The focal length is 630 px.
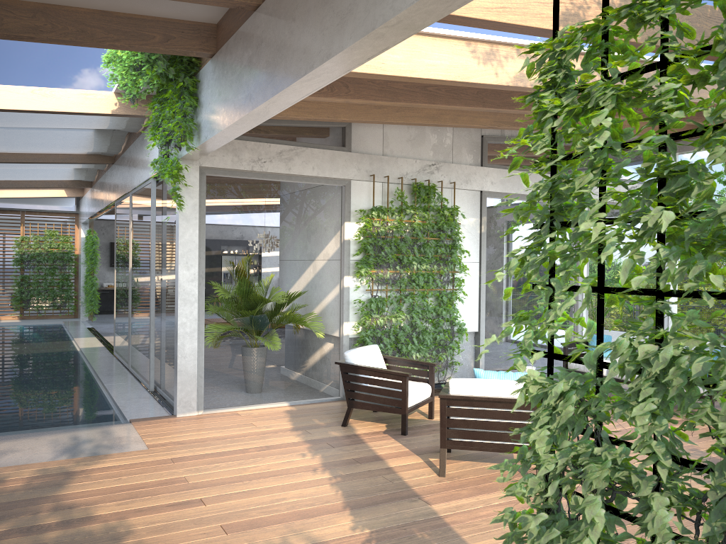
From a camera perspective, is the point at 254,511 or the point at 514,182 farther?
the point at 514,182

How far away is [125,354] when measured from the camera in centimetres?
1002

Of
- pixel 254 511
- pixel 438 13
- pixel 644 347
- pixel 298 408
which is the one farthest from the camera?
pixel 298 408

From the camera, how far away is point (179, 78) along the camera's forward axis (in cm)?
571

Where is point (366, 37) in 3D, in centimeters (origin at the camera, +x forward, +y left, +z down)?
(302, -2, -112)

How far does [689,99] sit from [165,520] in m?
3.71

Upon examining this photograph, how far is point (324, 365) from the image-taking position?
746 centimetres

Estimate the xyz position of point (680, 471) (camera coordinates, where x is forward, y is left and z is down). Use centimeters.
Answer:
(163, -82, 52)

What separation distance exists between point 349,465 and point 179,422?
2179 millimetres

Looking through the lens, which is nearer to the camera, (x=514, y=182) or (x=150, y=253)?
(x=150, y=253)

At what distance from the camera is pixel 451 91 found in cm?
653

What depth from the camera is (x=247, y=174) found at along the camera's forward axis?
694 centimetres

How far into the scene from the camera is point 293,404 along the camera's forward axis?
7.23 meters

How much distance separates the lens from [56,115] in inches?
312

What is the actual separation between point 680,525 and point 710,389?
1.20 feet

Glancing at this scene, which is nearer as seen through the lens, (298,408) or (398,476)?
(398,476)

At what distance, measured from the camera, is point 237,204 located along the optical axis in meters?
6.93

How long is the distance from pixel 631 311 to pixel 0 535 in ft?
29.7

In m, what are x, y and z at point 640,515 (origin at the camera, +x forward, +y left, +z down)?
(4.12, -1.82, 1.60)

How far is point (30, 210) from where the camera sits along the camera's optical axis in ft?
58.4

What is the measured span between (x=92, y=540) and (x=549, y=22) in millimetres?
4342

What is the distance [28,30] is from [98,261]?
41.7ft

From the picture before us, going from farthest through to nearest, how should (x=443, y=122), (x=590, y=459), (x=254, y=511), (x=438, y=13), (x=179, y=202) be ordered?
(x=443, y=122)
(x=179, y=202)
(x=254, y=511)
(x=438, y=13)
(x=590, y=459)
